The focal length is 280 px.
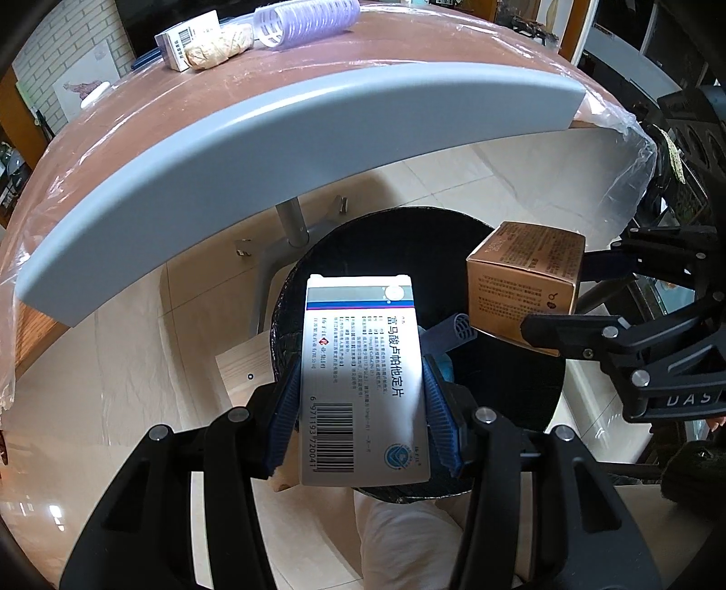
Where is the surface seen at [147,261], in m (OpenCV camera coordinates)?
(-0.074, -0.012, 0.076)

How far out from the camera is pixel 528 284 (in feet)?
0.361

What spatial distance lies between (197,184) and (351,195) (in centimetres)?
107.5

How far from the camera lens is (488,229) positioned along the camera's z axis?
0.733 ft

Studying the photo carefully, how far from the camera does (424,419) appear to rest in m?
0.099

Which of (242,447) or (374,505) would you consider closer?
(242,447)

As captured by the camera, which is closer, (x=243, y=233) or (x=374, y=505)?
(x=374, y=505)

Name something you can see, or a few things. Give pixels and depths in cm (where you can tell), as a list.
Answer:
- brown box (526, 282): 11.1 cm
- small white box (186, 38)
- white medicine box (363, 381): 10.6 cm
- purple roller pack (304, 17)
- table (226, 105)
- wooden block (242, 368): 40.5 cm

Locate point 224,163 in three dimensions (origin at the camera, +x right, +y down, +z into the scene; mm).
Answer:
(-38, -37, 65)

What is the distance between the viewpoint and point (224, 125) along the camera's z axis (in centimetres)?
5.7

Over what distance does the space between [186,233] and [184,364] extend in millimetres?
966

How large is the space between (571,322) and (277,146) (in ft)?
0.427

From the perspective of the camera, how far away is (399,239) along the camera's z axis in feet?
0.842

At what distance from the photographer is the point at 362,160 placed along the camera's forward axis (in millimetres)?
89

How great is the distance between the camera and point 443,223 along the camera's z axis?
236 millimetres

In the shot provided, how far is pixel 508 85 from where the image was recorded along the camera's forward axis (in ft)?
0.251

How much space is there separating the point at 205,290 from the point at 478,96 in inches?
41.59

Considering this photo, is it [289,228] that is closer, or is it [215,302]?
[289,228]
